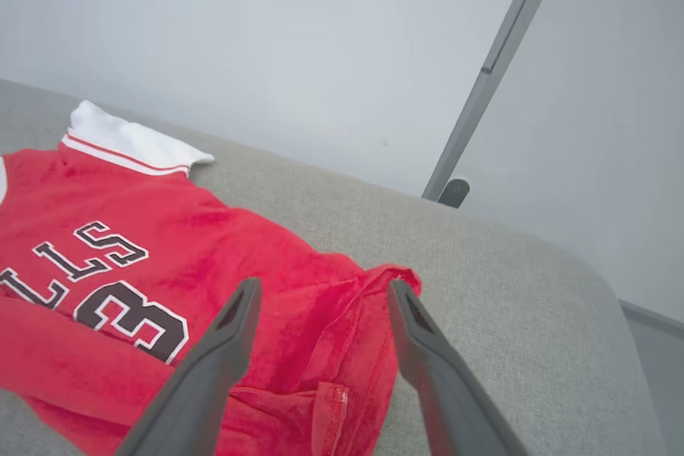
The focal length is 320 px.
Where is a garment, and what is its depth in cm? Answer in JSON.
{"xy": [80, 257], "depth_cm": 25.6}
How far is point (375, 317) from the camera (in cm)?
25.7
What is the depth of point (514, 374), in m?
0.263
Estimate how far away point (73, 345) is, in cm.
19.5
